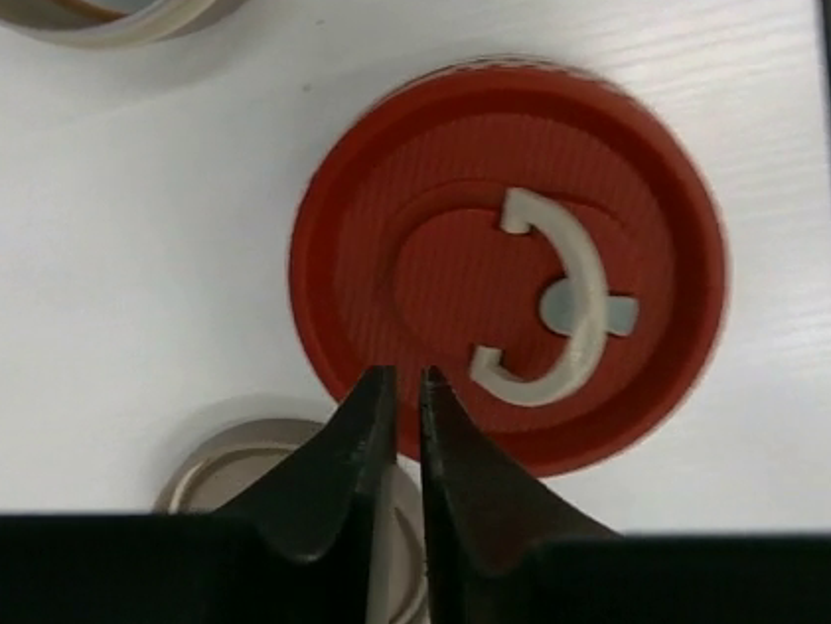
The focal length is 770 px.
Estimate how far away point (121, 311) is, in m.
0.29
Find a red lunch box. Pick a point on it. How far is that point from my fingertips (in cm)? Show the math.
Where the fingertips would meet: pixel (403, 387), depth ≈ 14.9 cm
Red lunch box: pixel (508, 263), depth ≈ 20.0 cm
Forward = object depth − fingertip depth = 20.0 − 14.9 = 5.1 cm
Right of the fingertips ≈ 2.7 cm
Down from the fingertips ≈ -2.5 cm
Distance = √(forward² + right² + down²) = √(5.1² + 2.7² + (-2.5)²) = 6.3 cm
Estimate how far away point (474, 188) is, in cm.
19.9
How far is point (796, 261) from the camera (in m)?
0.25
